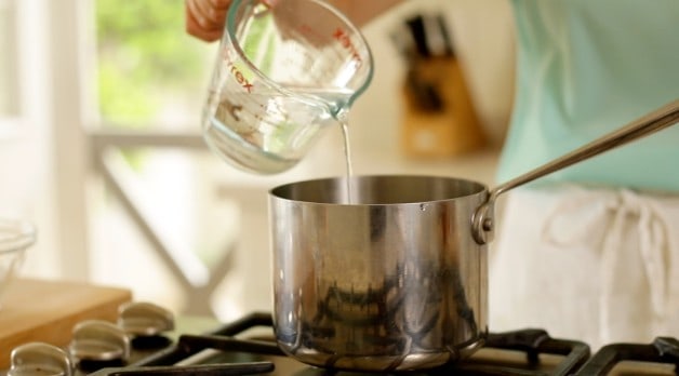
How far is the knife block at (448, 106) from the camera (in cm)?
281.8
